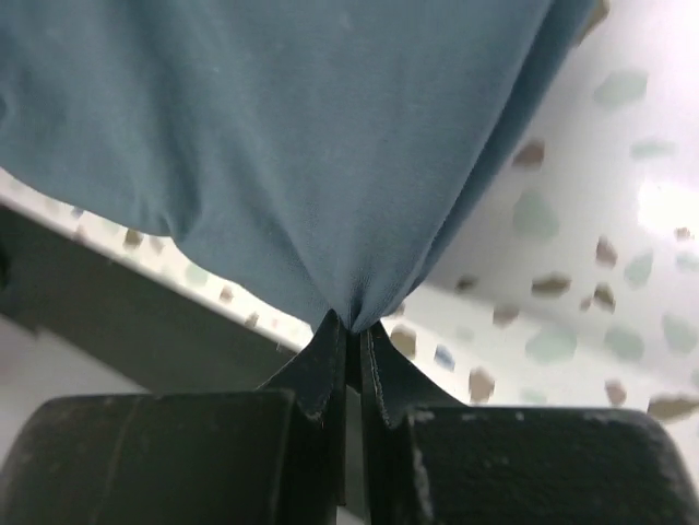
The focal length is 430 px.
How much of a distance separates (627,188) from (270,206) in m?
0.128

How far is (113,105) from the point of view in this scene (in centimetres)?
18.4

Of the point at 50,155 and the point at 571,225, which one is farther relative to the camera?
the point at 50,155

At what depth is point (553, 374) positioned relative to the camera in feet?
0.595

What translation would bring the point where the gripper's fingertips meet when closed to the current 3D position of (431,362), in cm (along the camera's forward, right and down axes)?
(5.7, 3.7, 2.7)

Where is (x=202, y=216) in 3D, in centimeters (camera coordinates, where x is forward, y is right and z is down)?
(18.7, -6.8, -2.3)

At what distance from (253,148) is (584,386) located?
166 millimetres

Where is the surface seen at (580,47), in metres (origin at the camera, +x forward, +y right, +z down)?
(0.129, 0.068, -0.067)

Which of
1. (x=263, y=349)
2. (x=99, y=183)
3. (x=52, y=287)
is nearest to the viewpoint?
(x=99, y=183)

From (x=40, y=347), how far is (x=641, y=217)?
1.476ft

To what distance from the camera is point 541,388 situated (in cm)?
18.6

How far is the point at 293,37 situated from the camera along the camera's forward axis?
0.150m

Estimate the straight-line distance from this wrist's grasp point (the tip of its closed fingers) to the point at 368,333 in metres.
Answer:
0.033

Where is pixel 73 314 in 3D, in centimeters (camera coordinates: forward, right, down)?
(32.6, -21.8, 3.5)

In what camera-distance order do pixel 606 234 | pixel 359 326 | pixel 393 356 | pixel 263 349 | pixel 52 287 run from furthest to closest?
pixel 52 287 → pixel 263 349 → pixel 606 234 → pixel 359 326 → pixel 393 356

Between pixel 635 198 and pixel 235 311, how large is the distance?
0.664 feet

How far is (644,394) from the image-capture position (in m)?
0.168

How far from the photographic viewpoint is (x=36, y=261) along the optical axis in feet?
1.046

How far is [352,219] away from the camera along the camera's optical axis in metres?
0.151

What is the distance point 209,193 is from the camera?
0.604 feet

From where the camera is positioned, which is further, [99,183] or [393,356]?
[99,183]

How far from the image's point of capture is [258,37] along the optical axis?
0.153 metres

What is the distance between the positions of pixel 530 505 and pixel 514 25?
5.42 inches

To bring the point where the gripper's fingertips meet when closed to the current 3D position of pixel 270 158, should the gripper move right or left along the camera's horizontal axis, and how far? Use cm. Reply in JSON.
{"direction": "left", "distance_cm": 3.3}

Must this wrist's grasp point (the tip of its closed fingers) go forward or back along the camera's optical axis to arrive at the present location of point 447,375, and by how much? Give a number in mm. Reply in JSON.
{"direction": "forward", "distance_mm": 57}

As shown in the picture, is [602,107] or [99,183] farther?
[99,183]

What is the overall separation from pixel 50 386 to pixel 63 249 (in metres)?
0.187
